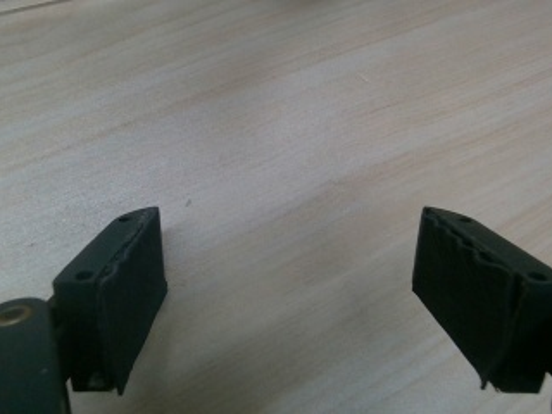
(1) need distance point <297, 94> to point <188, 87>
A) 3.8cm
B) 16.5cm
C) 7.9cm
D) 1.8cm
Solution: A) 3.8cm
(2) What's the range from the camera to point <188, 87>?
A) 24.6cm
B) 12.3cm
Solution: B) 12.3cm
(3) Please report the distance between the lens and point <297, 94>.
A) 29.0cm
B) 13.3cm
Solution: B) 13.3cm
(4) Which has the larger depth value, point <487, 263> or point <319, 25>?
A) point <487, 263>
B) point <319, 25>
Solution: B) point <319, 25>
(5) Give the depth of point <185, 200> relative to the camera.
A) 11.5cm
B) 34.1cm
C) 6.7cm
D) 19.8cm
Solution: A) 11.5cm
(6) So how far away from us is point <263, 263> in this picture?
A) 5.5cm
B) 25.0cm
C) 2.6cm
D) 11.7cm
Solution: D) 11.7cm
